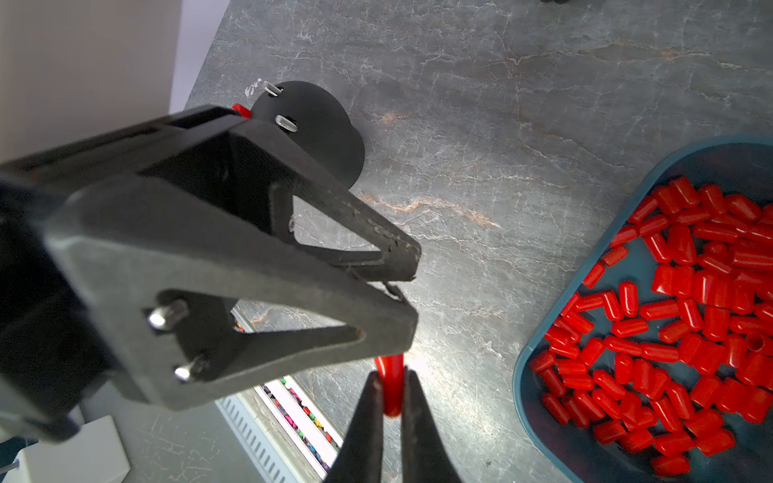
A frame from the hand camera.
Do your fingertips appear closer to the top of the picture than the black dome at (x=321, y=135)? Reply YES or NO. NO
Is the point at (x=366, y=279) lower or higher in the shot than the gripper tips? higher
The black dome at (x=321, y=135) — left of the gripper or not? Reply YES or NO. YES
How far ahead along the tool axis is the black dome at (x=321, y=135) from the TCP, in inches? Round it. 9
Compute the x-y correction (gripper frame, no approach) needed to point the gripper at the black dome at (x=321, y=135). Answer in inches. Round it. 3 left, 2 up
